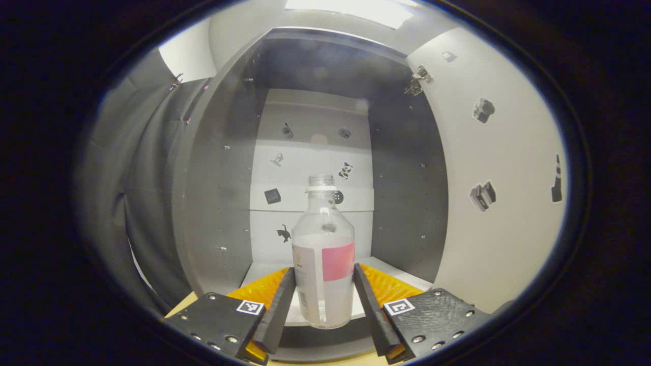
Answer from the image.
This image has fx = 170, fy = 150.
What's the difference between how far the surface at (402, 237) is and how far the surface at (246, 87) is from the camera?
11.2 cm

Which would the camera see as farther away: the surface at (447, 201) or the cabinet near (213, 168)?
the surface at (447, 201)

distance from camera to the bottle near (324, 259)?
11.0 cm

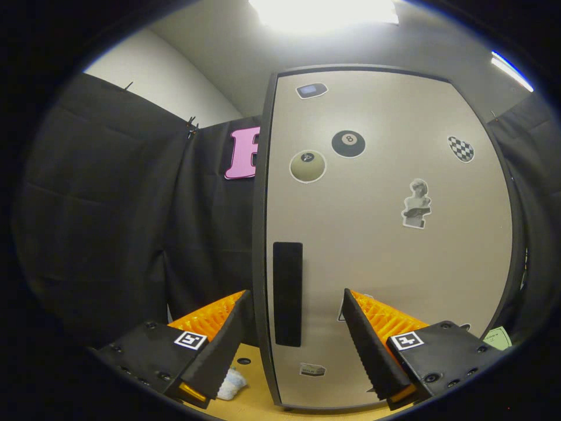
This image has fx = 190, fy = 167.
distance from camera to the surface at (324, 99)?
24.0 cm

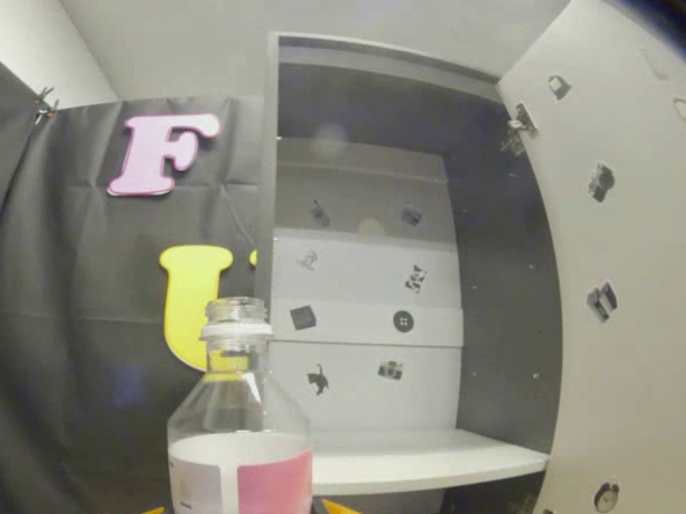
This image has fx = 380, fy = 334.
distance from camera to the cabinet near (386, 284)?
64.5 cm

